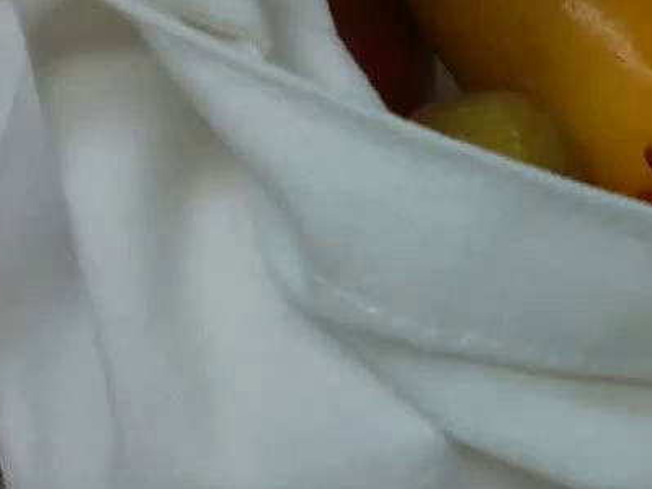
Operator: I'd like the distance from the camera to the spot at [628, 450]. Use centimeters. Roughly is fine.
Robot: Close to 18 cm.
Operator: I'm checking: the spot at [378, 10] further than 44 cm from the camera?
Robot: no
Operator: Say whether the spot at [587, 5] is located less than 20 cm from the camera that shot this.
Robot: no
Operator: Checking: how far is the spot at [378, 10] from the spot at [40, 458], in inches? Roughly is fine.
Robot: They're about 6 in apart.
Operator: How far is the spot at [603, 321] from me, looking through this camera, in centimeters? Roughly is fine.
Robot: Approximately 17 cm.
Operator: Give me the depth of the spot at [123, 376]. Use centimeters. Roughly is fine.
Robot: 19 cm or so.
